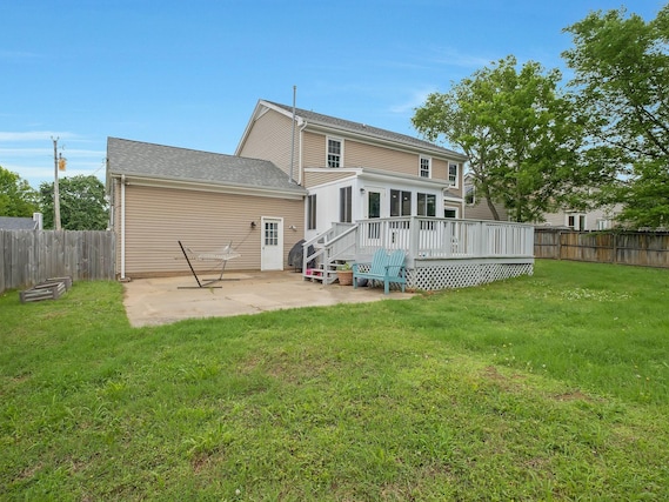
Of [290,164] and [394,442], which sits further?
[290,164]

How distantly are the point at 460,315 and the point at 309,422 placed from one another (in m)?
3.91

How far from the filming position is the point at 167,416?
8.78ft

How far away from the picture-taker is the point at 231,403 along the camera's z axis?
2.85 m

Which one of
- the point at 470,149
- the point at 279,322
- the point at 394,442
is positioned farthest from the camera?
the point at 470,149

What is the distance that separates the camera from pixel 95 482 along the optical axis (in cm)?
204

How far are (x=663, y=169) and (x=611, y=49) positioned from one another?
19.1ft

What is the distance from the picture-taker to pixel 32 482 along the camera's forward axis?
80.8 inches

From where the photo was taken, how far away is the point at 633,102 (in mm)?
17234

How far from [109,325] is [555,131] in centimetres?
2175

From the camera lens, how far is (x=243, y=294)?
8189mm

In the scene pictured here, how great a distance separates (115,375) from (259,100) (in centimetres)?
1631

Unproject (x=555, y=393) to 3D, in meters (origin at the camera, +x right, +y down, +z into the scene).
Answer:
(1.78, 1.14, 3.06)

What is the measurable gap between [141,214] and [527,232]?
37.8 ft

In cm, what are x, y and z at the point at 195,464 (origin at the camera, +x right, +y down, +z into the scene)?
(-80, 123, 219)

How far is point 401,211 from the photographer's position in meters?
12.8

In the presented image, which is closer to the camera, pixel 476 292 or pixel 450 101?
pixel 476 292

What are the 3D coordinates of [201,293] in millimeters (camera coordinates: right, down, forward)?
(-2914, 926, 8357)

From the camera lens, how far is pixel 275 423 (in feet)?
8.47

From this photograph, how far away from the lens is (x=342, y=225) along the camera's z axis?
10850 millimetres

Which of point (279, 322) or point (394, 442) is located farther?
point (279, 322)

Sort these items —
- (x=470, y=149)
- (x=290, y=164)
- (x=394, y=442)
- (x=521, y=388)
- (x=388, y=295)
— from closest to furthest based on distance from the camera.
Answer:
(x=394, y=442) < (x=521, y=388) < (x=388, y=295) < (x=290, y=164) < (x=470, y=149)

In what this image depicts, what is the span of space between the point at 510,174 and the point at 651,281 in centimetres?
1154
